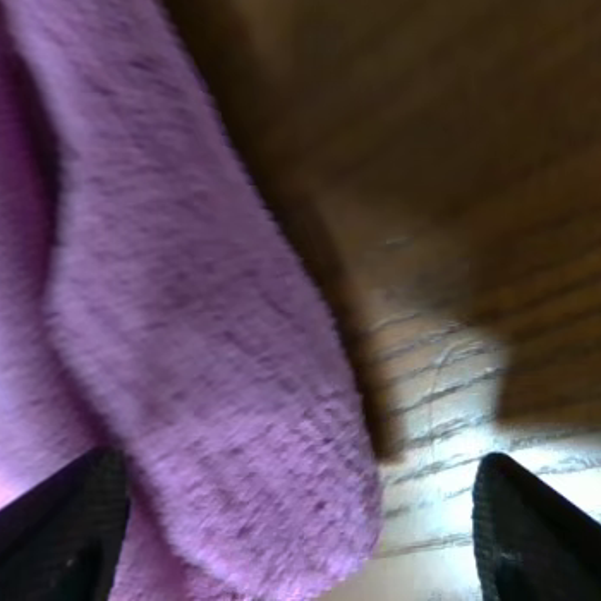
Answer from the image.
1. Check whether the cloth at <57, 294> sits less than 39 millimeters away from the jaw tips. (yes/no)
No.
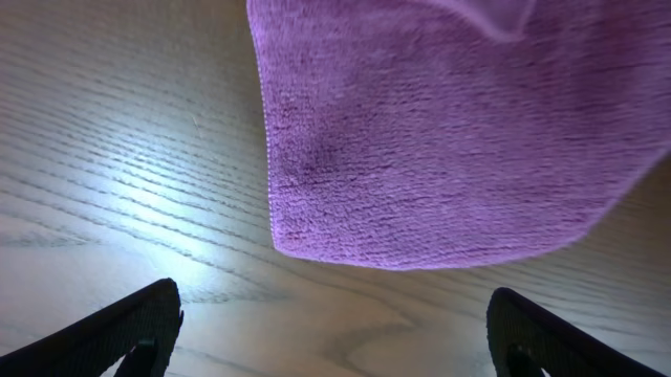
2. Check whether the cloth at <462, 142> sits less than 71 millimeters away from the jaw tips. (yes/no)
No.
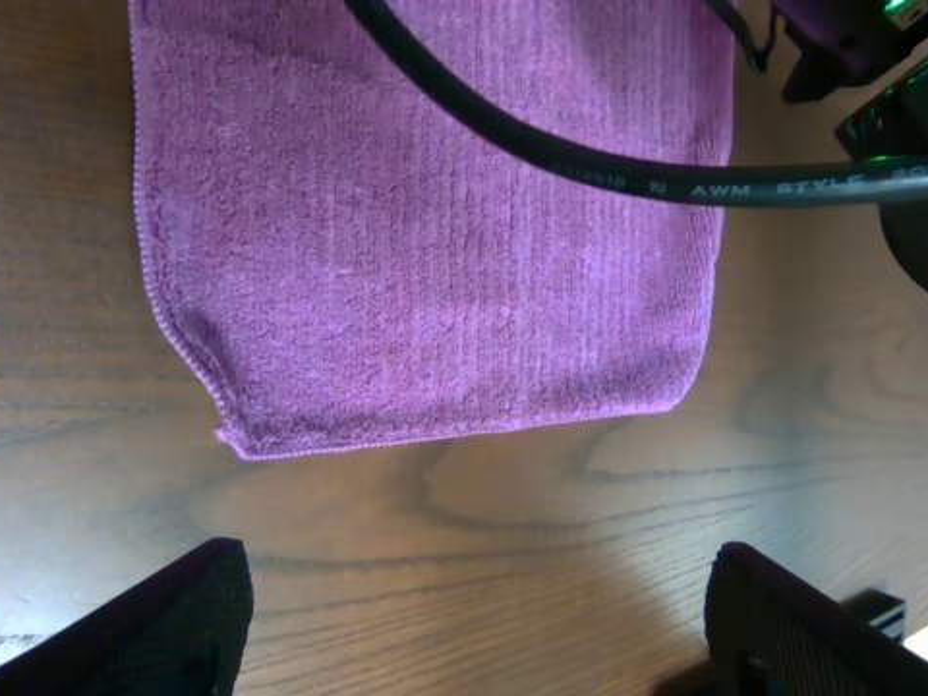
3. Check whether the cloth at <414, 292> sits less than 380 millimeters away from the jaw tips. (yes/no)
Yes.
